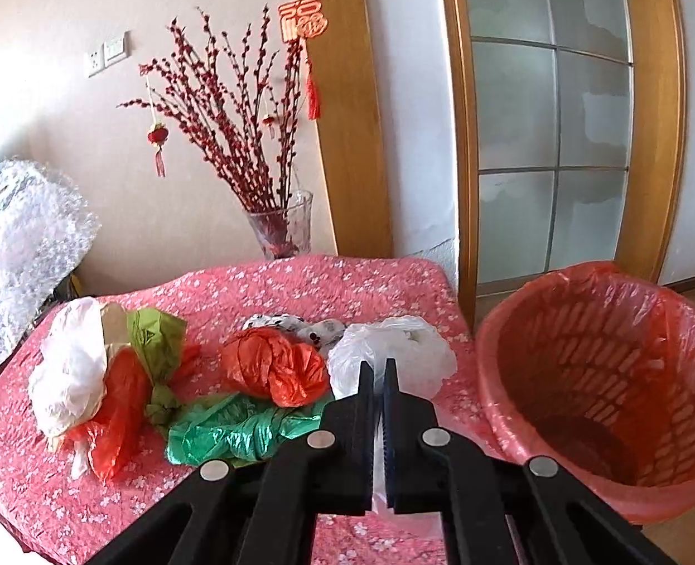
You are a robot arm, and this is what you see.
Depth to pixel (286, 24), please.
362 millimeters
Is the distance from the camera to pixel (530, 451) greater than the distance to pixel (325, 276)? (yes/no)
No
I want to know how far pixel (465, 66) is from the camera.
731 millimeters
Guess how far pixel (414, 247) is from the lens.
1020 millimeters
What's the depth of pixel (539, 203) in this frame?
1260 millimeters
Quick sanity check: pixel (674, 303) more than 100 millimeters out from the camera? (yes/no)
Yes
